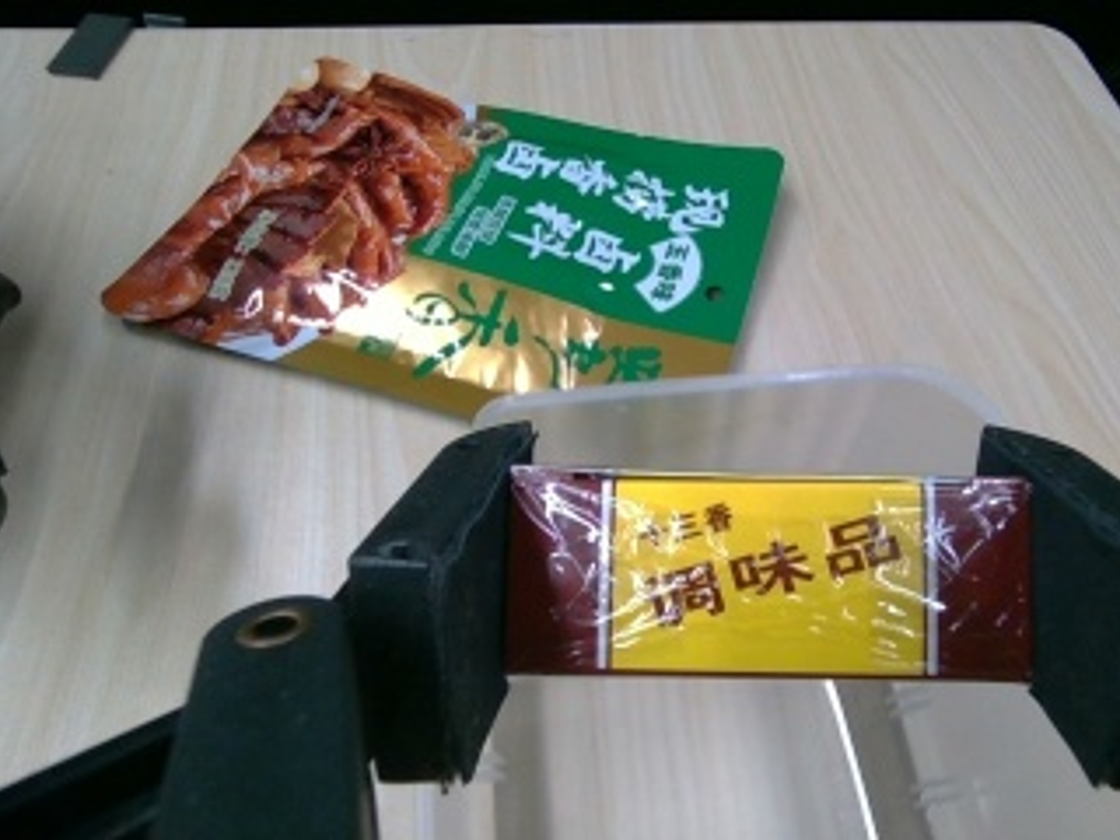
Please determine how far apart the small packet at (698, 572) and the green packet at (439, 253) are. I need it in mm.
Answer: 248 mm
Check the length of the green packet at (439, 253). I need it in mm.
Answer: 226 mm
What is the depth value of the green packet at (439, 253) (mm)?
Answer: 297 mm
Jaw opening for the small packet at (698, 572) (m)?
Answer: 0.021 m
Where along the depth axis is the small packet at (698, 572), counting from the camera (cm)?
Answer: 8.3 cm
